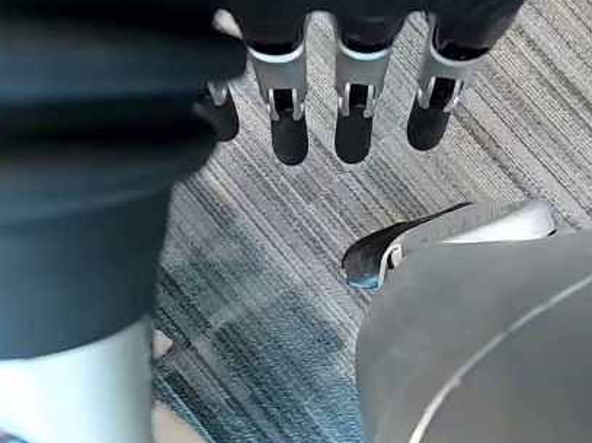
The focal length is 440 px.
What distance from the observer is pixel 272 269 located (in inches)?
22.15

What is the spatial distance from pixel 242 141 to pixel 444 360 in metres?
0.511

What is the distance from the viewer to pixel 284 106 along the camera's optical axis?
0.550 ft

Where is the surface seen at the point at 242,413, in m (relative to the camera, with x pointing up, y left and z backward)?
(-0.246, 0.069, -0.547)

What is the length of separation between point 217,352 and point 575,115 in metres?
0.534

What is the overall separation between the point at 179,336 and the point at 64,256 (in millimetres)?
546

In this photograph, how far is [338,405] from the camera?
0.532 meters

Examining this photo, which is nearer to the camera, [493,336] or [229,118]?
[493,336]

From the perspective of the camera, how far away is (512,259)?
0.122 m

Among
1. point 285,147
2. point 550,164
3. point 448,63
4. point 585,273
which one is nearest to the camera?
point 585,273

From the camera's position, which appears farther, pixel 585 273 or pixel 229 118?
pixel 229 118

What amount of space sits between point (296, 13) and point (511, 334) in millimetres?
75

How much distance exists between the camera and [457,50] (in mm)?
126

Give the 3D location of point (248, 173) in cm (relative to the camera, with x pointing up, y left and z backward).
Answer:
(6.0, 6.1, -57.8)

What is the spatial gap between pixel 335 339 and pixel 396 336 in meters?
0.422

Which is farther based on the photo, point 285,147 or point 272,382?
point 272,382

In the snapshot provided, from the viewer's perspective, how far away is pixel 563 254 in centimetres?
10.3

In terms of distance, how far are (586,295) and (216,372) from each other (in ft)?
1.746

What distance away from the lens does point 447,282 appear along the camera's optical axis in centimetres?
14.5

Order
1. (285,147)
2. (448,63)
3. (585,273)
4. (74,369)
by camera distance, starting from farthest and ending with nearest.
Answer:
(285,147) → (448,63) → (585,273) → (74,369)

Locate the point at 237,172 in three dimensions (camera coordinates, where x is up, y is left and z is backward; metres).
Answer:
(0.062, 0.074, -0.581)

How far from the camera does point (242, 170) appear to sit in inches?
22.84

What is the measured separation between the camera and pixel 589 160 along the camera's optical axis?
1.713 ft
